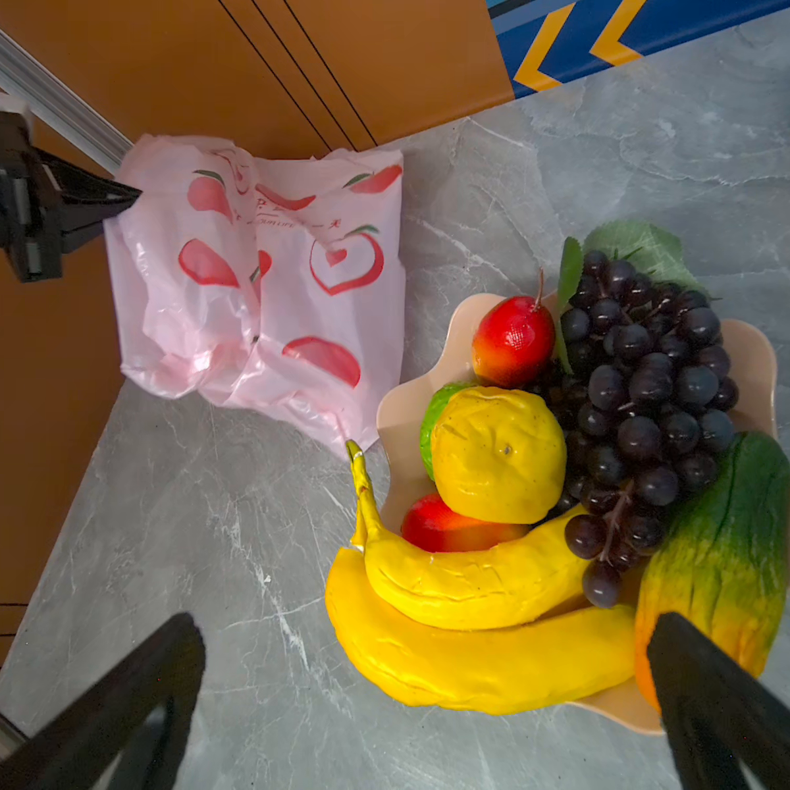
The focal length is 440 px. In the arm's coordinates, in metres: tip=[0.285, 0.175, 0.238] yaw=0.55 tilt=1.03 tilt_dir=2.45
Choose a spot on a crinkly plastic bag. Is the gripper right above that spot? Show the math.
Crinkly plastic bag: at (293, 294)
Where the gripper would land: (572, 631)
Gap right in the picture: about -0.195 m
Gap up in the picture: about 0.240 m
Picture right, in the arm's axes = (cos(yaw), sin(yaw)) = (cos(0.55), sin(0.55)) = (0.853, 0.523)
Picture up, in the arm's axes = (-sin(yaw), cos(yaw)) = (-0.523, 0.853)
Move = gap right * picture right + gap up * picture up = -0.195 * (0.853, 0.523) + 0.240 * (-0.523, 0.853) = (-0.292, 0.103) m
Target = tip + move = (0.285, 0.175) + (-0.292, 0.103) = (-0.007, 0.278) m
Length of the move = sqrt((-0.292)^2 + 0.103^2) = 0.310 m
Lined up (within 0.02 m)? 0.310 >= 0.02, so no
